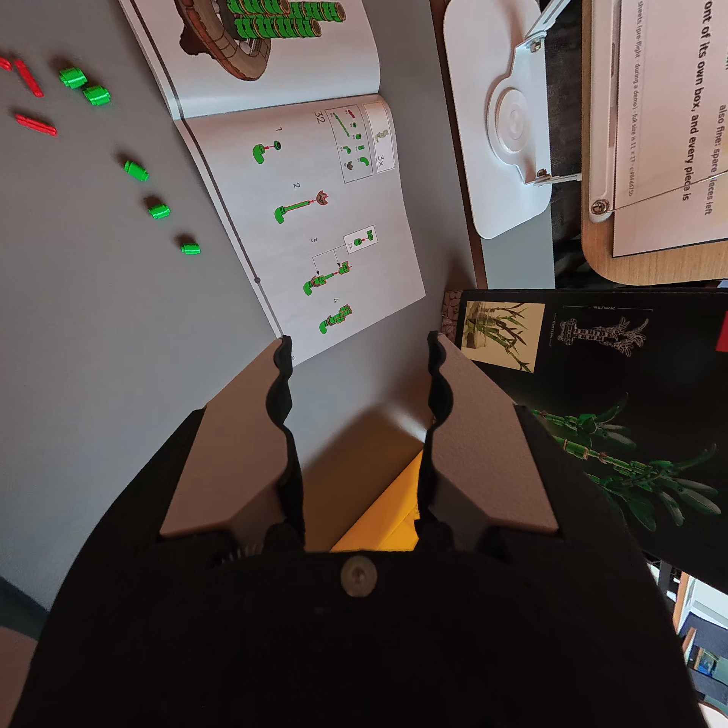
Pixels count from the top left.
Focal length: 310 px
(1) What's the additional depth of the spot at 482,68 compared with the spot at 82,261 (mm)? Digits only.
Solution: 131
(2) What depth would a depth sensor at the camera report for the spot at 3,633 (mm)? Digits only.
Solution: 199
(3) The spot at 3,633 and the spot at 286,264: distance (mm)? Digits only.
Solution: 317
(4) Which is nearer to us in this shot, the spot at 286,264 or the spot at 107,142?
Solution: spot at 107,142
